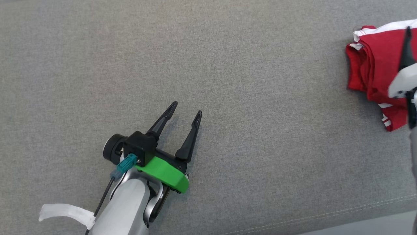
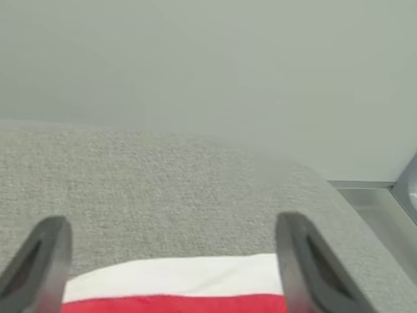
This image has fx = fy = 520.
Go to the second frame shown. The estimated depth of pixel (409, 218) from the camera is 1.117 m.
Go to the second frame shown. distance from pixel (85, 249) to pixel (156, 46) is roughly 0.446 m
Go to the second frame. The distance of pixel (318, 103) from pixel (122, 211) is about 0.577 m.
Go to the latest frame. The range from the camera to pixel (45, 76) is 0.625 m.
